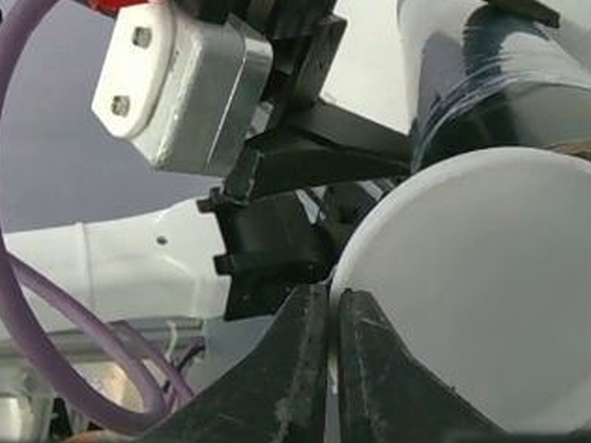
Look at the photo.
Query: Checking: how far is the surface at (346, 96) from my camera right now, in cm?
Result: 67.0 cm
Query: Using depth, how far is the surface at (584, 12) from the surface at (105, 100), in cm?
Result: 32.8 cm
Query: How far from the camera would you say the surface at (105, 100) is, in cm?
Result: 23.2 cm
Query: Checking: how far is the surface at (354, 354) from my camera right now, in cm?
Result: 10.7 cm
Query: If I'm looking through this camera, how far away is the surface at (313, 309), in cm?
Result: 12.7 cm
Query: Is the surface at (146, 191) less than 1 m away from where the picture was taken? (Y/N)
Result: Y
